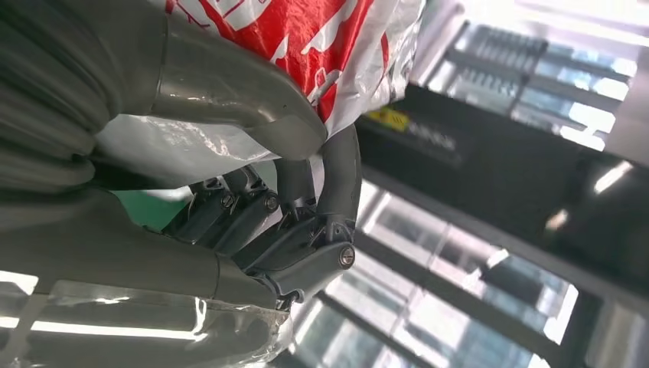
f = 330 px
Q: Estimate the camera's range to the spot at pixel (x=556, y=253). (in centimetres) Round it.
A: 31 cm
